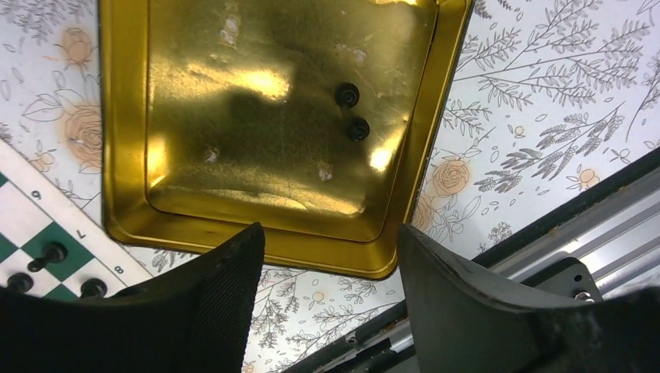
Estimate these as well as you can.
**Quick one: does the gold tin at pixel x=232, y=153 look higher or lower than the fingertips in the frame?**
higher

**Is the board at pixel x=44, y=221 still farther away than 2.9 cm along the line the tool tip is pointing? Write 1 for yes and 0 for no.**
1

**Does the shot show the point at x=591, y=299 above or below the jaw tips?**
below

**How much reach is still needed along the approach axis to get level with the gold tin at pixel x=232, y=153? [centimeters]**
8.2

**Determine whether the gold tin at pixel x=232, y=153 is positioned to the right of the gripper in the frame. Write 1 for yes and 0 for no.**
0

